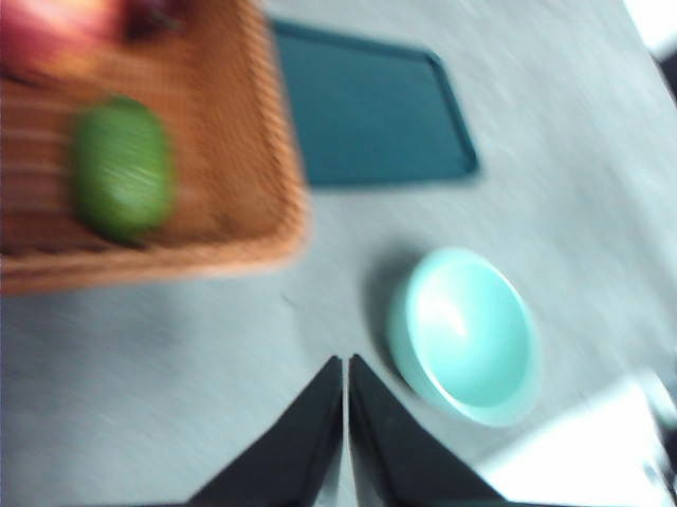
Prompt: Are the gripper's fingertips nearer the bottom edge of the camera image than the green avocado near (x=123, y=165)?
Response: Yes.

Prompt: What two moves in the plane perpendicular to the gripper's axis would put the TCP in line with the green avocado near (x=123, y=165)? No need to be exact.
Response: Move the gripper 5 inches left and 1 inch up.

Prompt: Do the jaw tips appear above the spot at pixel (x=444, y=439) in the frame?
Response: Yes.

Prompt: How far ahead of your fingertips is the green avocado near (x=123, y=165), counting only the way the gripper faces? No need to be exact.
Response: Around 6 inches to go.

